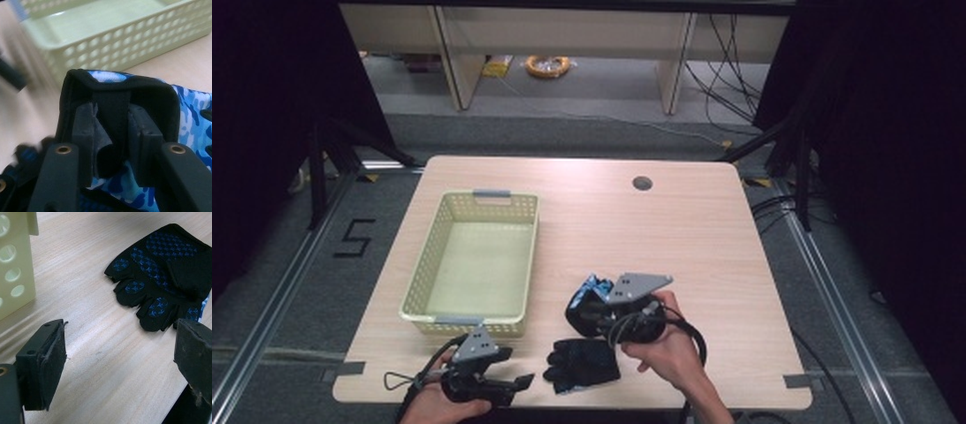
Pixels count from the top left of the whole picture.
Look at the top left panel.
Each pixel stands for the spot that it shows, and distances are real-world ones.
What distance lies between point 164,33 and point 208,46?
0.331 feet

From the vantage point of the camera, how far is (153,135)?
7.3 centimetres

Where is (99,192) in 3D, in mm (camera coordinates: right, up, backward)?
(-3, -41, -91)

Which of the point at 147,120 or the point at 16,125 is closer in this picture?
the point at 147,120

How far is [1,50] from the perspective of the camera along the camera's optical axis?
29.7 cm

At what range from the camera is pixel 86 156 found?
0.07 metres

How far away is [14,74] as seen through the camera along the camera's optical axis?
0.697ft

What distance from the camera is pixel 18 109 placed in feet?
0.77

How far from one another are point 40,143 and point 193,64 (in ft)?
0.79

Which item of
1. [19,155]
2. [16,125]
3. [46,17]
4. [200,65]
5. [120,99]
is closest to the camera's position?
[120,99]

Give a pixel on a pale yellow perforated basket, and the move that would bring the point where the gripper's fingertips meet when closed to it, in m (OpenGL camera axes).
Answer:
(133, 30), offset (0.032, 0.093, -0.109)

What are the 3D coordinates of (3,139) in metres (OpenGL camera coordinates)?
(-0.118, -0.039, -0.211)

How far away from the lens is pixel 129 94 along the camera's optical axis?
0.308 feet

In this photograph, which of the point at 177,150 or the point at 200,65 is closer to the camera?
the point at 177,150

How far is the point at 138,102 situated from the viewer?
0.10 meters

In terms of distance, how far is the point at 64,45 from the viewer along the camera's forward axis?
180 millimetres

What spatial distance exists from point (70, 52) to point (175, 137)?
14.0 centimetres

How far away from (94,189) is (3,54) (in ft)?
0.93
